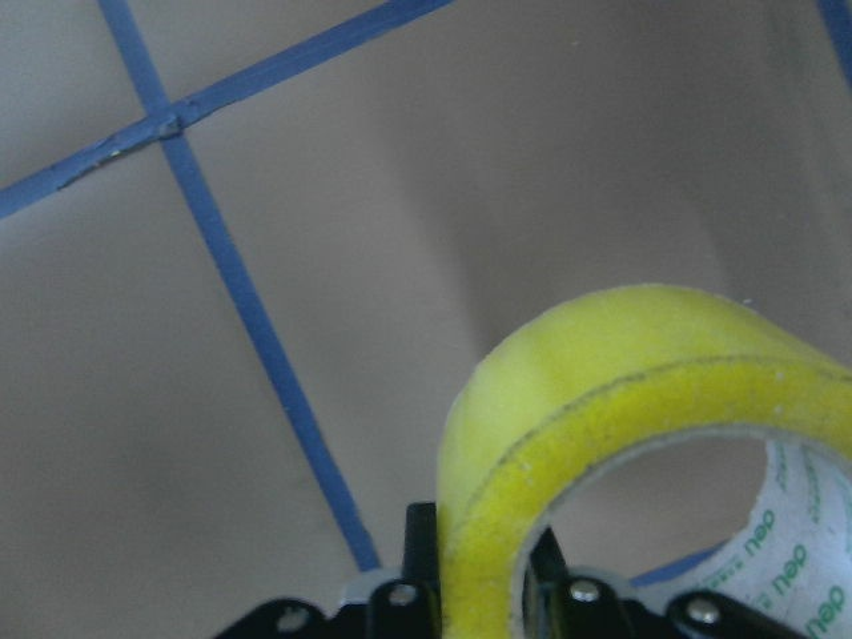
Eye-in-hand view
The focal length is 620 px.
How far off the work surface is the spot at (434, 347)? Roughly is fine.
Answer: Approx. 0 millimetres.
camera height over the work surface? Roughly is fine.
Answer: Approx. 226 millimetres.
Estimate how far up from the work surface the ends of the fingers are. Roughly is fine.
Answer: Approx. 72 millimetres.
